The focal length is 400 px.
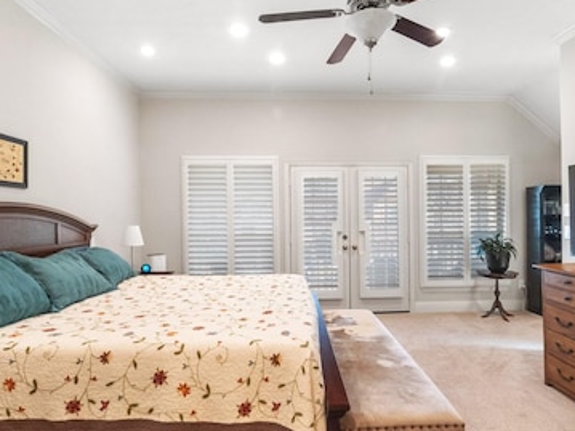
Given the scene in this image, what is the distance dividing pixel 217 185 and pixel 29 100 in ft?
7.76

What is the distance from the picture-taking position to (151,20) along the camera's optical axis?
3.32m

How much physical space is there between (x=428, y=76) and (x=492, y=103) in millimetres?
1298

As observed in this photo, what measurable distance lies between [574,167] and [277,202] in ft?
10.5

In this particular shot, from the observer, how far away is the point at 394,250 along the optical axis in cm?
515

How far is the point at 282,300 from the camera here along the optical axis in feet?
8.30

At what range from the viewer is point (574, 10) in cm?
301

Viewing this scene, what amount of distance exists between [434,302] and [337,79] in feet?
10.1

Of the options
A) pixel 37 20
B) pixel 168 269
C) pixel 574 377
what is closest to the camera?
pixel 574 377

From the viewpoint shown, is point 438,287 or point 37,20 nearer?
point 37,20

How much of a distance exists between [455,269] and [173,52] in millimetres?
4196

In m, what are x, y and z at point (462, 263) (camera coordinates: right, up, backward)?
(2.31, -0.64, -5.12)

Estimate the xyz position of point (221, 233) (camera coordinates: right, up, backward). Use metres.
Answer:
(-0.82, -0.23, -5.15)

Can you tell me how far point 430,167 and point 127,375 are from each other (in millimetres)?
4513

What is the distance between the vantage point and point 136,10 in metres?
3.18

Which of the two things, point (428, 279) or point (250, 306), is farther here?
point (428, 279)

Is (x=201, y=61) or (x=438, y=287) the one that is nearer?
(x=201, y=61)

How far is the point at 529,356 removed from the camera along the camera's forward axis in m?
3.51

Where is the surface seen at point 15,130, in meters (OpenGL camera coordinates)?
(-1.90, 0.59, -2.92)

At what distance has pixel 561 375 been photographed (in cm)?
276

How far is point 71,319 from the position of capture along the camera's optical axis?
2142 mm

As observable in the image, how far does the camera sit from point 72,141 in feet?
11.9

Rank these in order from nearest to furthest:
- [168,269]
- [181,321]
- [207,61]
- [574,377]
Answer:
[181,321]
[574,377]
[207,61]
[168,269]
